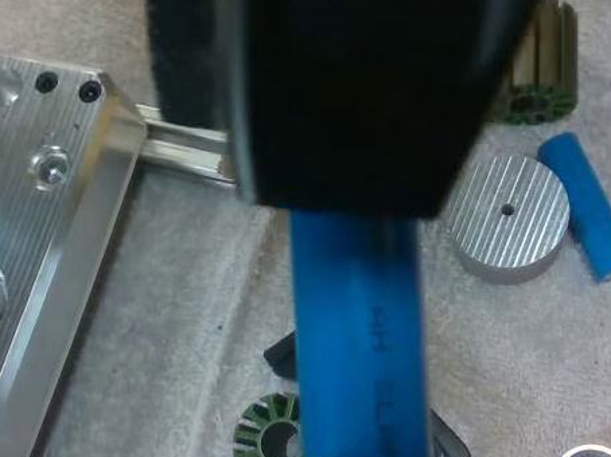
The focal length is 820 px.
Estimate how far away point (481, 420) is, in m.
0.34
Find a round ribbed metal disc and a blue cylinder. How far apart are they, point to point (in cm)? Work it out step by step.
Round ribbed metal disc: pixel (508, 209), depth ≈ 32.9 cm
Blue cylinder: pixel (598, 229), depth ≈ 33.2 cm
Difference in the image plane ≈ 3.8 cm
Depth difference = 33.2 - 32.9 = 0.3 cm
Distance = √(difference in the image plane² + depth difference²) = √(3.8² + 0.3²) = 3.8 cm
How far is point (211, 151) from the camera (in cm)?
36.5
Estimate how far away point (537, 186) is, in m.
0.33
